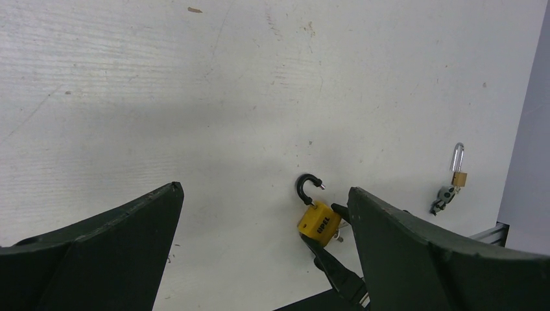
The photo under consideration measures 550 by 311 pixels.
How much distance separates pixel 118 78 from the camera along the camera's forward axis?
0.756 ft

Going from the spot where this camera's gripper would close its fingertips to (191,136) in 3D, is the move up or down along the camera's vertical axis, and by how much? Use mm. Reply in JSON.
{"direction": "up", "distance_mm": 39}

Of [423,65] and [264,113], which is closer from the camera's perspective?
[264,113]

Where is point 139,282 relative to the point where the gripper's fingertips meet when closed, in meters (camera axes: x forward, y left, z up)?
(-0.043, 0.046, -0.030)

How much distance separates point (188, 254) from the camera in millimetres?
293

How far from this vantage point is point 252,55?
0.283m

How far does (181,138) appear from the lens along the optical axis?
265mm

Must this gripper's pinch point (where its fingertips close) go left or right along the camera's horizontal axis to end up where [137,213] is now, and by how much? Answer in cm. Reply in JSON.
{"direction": "left", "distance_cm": 4.6}

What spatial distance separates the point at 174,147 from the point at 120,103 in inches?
2.30

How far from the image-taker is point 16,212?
0.216 metres

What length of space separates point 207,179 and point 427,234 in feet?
0.763

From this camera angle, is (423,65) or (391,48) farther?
(423,65)

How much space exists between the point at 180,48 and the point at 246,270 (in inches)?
9.92

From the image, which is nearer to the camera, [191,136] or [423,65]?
[191,136]

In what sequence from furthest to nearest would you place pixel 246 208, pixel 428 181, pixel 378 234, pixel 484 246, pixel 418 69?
pixel 428 181 > pixel 418 69 > pixel 246 208 > pixel 378 234 > pixel 484 246

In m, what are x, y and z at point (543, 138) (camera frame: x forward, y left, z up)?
(0.616, -0.598, 0.044)

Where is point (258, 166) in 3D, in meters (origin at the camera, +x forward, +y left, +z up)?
(0.313, 0.017, -0.009)

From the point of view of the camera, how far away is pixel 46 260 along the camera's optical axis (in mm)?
63

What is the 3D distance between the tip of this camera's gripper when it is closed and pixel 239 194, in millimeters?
164

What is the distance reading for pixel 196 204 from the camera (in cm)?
28.6

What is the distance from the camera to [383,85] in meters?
0.382

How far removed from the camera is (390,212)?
10.2 centimetres

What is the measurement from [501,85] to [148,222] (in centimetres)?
67.4

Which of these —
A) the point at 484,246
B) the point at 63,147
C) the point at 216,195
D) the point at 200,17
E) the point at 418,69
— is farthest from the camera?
the point at 418,69

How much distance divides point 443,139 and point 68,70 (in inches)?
20.67

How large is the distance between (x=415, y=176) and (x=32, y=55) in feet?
1.627

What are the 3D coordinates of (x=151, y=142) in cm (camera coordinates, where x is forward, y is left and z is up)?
(25.3, 11.0, 1.5)
